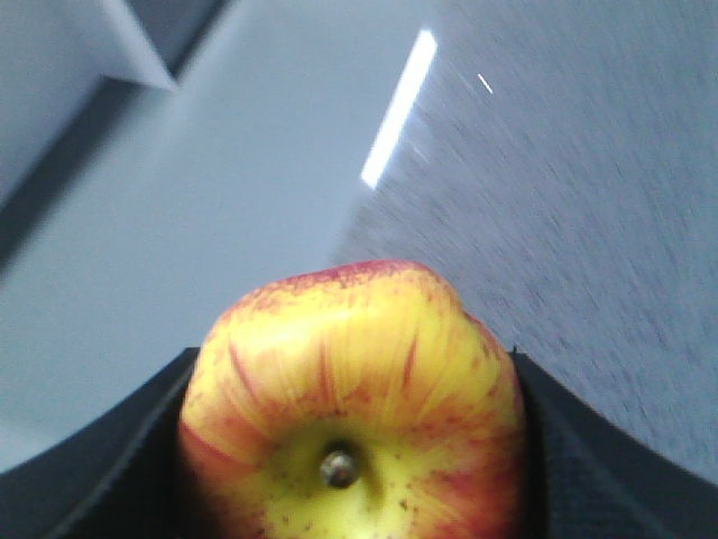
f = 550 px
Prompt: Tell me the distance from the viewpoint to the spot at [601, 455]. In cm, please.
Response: Roughly 7 cm.

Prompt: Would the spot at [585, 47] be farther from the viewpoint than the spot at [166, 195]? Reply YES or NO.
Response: NO.

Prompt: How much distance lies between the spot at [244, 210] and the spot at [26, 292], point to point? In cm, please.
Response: Roughly 65 cm.

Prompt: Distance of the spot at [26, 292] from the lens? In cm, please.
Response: Roughly 158 cm.

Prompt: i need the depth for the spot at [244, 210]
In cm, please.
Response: Roughly 160 cm.

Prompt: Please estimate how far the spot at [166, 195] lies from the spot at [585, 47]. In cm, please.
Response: Roughly 138 cm.

